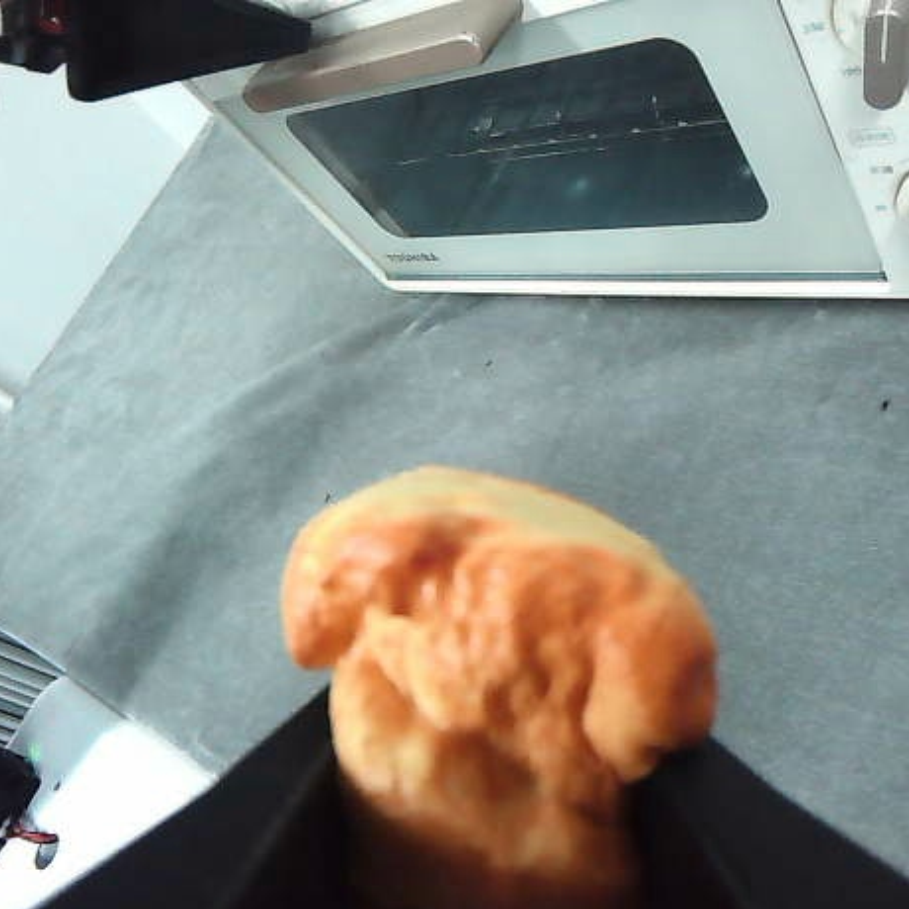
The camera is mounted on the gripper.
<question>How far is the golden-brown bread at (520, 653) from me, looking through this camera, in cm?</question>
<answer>8.3 centimeters</answer>
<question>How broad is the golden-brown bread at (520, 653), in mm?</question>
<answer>39 millimeters</answer>
